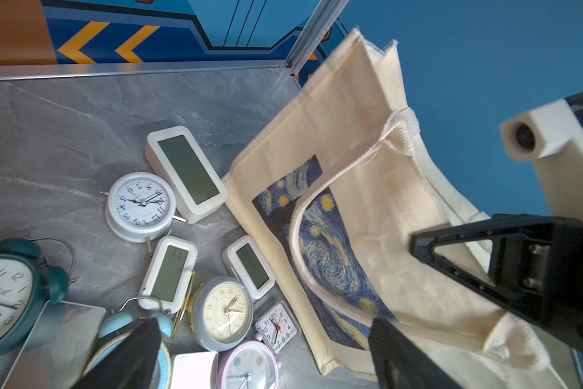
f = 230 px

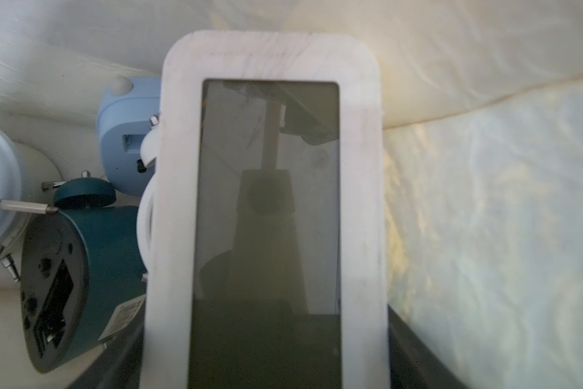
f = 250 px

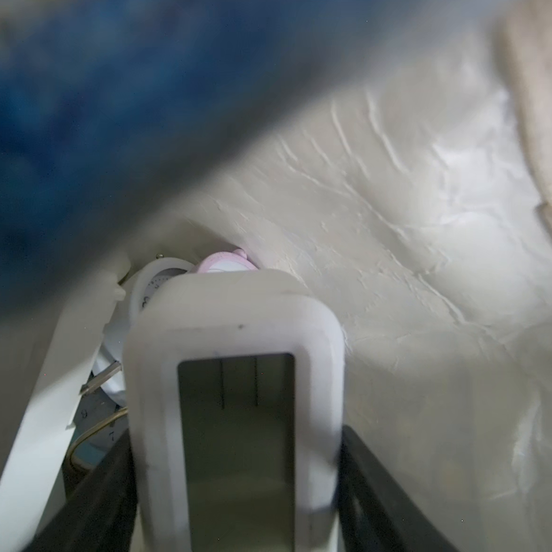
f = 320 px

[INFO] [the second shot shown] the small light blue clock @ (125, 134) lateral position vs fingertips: left 3.5 inches
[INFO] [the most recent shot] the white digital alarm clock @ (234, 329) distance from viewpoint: 2.9 inches
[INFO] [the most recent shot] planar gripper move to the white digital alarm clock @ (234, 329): left 0.1 inches / up 1.7 inches
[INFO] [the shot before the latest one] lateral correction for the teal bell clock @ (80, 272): left
